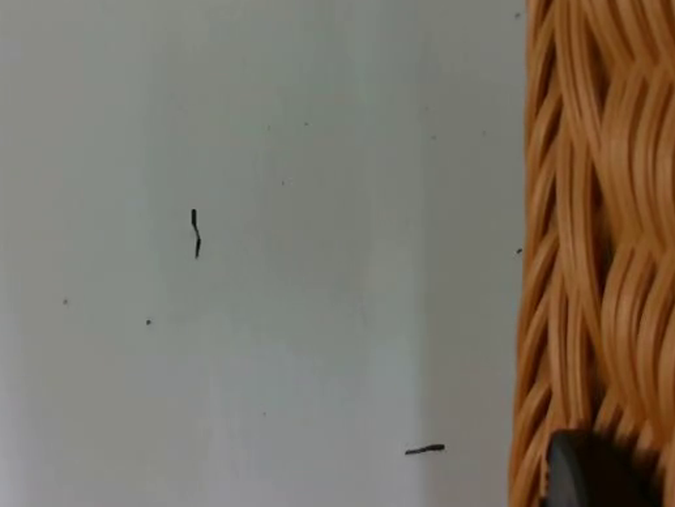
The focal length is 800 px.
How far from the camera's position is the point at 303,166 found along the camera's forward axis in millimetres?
237

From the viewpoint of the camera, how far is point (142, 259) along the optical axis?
217 mm

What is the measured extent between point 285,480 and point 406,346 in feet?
0.183

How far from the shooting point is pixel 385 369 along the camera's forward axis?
251 millimetres

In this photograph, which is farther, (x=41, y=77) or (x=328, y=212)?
(x=328, y=212)

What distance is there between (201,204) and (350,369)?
68 millimetres

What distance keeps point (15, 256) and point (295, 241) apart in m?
0.077

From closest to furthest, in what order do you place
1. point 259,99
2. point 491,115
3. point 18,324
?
point 18,324
point 259,99
point 491,115

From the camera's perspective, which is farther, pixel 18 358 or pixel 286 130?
pixel 286 130

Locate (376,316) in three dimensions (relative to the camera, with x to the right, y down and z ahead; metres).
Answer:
(0.012, 0.020, 0.249)

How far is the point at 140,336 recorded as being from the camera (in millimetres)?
217

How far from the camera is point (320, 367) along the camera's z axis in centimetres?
24.1

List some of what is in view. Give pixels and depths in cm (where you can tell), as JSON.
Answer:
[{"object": "basket", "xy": [627, 199]}, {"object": "short dark curved fleck", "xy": [199, 239], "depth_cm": 22.4}]

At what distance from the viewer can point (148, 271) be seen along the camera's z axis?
21.8 cm

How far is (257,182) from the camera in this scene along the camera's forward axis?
231 millimetres

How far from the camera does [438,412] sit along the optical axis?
0.852 feet

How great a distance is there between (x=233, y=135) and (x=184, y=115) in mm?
15

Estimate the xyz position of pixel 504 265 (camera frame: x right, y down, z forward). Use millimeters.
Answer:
(56, 4, 270)
